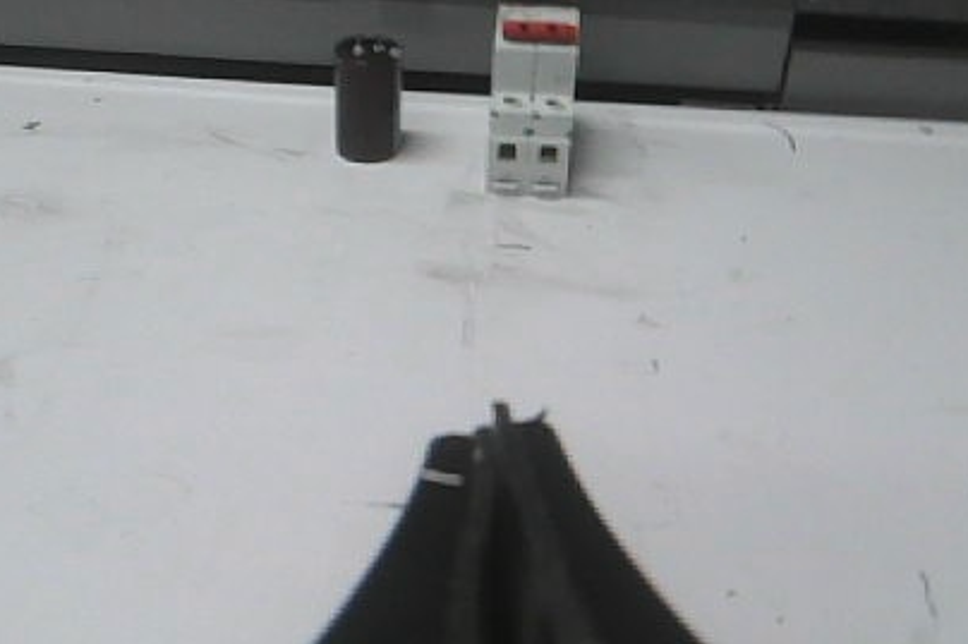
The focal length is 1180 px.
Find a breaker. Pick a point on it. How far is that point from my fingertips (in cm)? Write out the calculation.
Where the fingertips would meet: at (506, 521), depth ≈ 11.7 cm
Breaker: at (535, 39), depth ≈ 48.6 cm
Forward = object depth - fingertip depth = 48.6 - 11.7 = 36.9 cm
Right of the fingertips ≈ 2.1 cm
Down from the fingertips ≈ -9.7 cm
Distance = sqrt(forward^2 + right^2 + down^2) = sqrt(36.9^2 + 2.1^2 + (-9.7)^2) = 38.2 cm
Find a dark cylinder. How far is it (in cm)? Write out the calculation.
Location: (370, 75)
Edges: (368, 37), (368, 161)
Apparent size = 161 - 37 = 124 px
Actual size ≈ 5.5 cm
Depth = focal length * actual size / apparent size = 1180 * 5.5 / 124 = 52.3 cm
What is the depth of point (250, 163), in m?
0.524
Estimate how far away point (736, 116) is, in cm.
57.9
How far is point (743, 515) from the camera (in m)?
0.356
